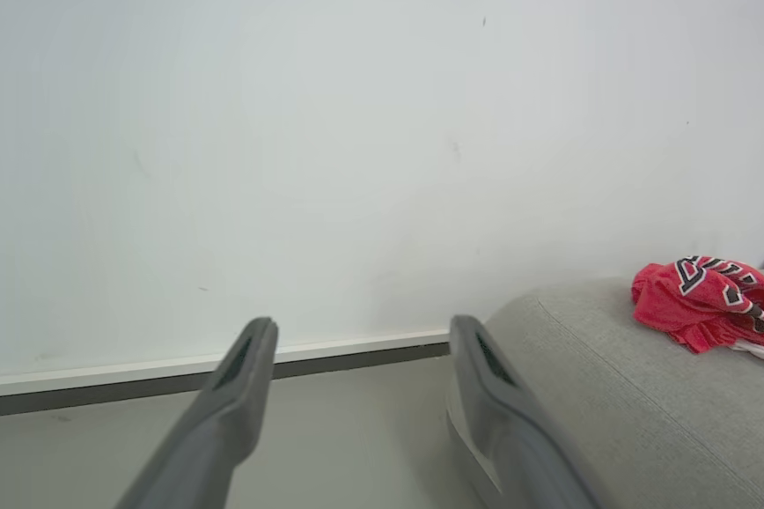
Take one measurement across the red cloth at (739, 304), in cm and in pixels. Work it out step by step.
Physical span ≈ 8.6 cm
Opposite edges: (729, 346), (749, 266)
Apparent span = sqrt((749 - 729)^2 + (346 - 266)^2) = 82 px
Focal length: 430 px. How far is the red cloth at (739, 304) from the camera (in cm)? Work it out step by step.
Distance = focal length * physical span / apparent span = 430 * 8.6 / 82 = 45.1 cm
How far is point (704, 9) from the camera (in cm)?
66.7
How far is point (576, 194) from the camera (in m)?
0.81
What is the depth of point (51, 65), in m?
0.40
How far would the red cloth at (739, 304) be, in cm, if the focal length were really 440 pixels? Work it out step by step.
Distance = focal length * physical span / apparent span = 440 * 8.6 / 82 = 46.1 cm
